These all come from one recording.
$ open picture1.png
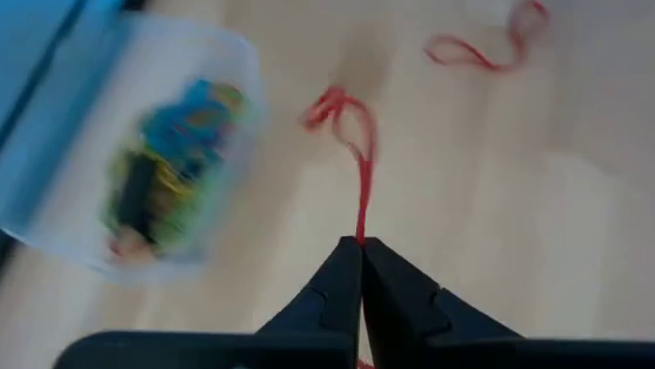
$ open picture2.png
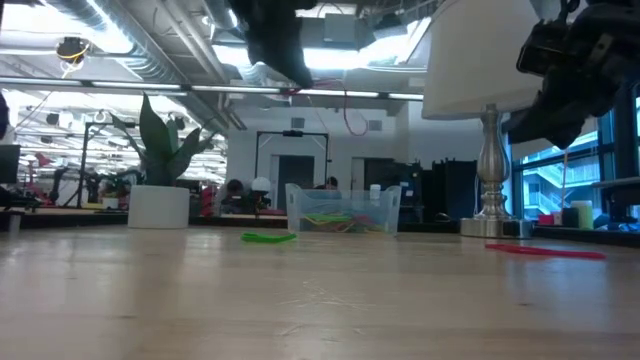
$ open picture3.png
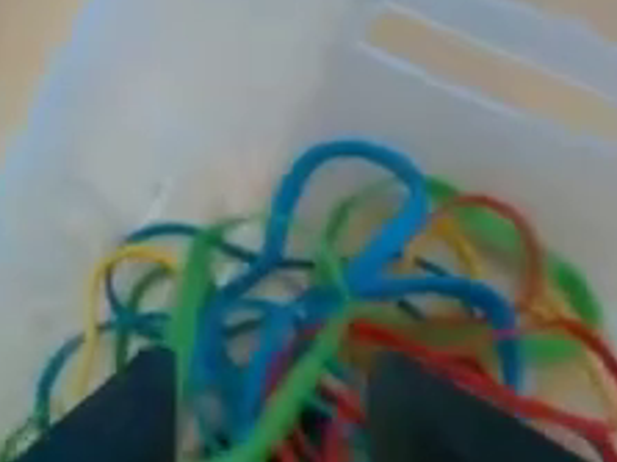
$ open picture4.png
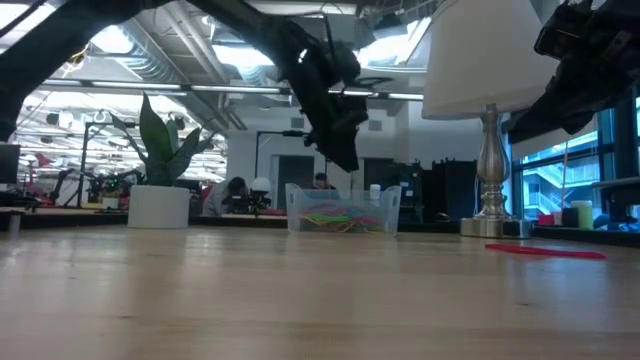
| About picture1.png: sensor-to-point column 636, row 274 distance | 26.7 cm |
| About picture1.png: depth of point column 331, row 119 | 33.8 cm |
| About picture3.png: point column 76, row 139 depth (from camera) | 22.7 cm |
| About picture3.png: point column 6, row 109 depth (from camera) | 22.7 cm |
